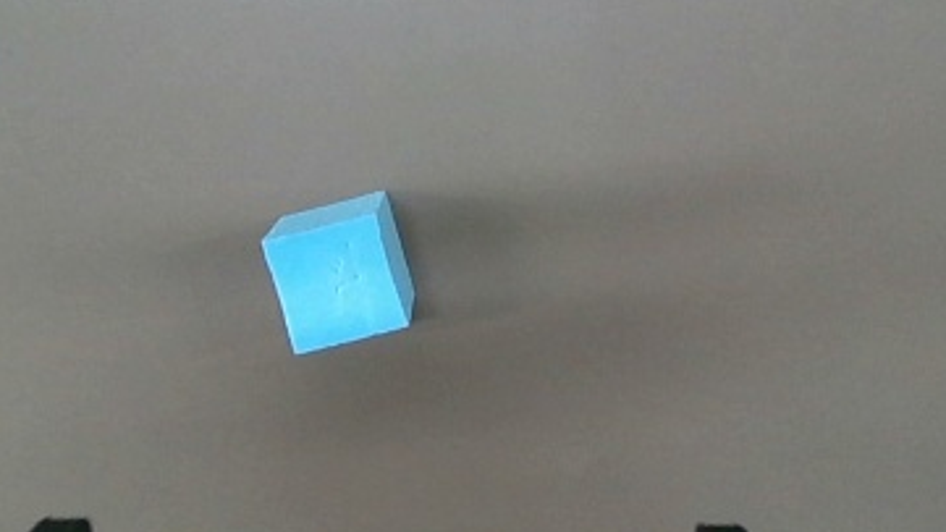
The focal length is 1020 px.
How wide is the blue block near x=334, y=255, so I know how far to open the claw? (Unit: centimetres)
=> 6.7 cm.
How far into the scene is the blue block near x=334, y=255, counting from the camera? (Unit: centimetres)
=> 51.4 cm.
